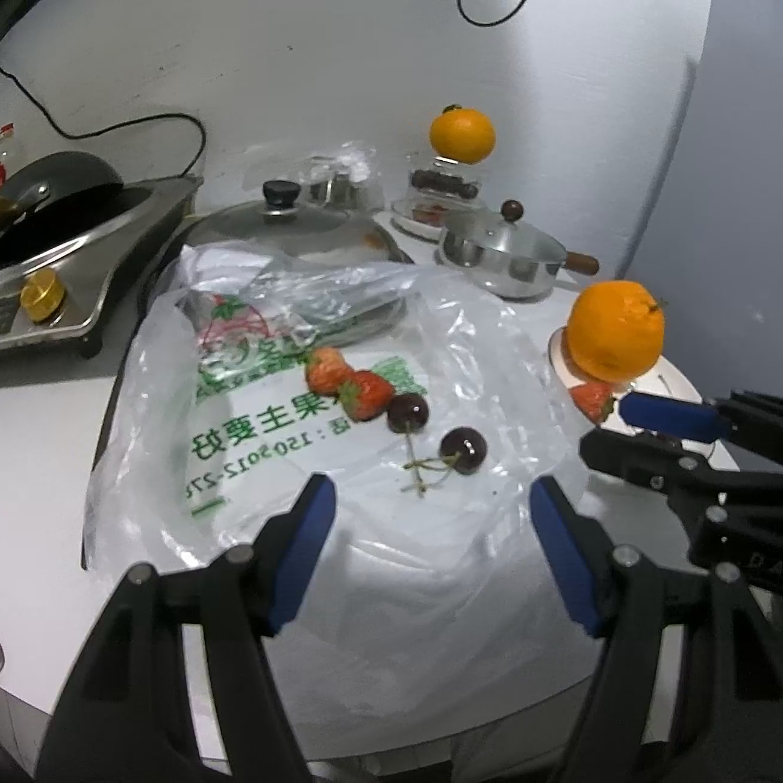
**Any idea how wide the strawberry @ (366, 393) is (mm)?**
Best guess: 33 mm.

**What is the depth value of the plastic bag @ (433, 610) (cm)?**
Maybe 16.2 cm.

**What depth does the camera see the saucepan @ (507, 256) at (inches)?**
Depth: 14.9 in.

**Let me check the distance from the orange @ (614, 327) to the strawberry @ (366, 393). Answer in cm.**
About 20.1 cm apart.

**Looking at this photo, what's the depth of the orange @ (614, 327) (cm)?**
Maybe 27.2 cm.

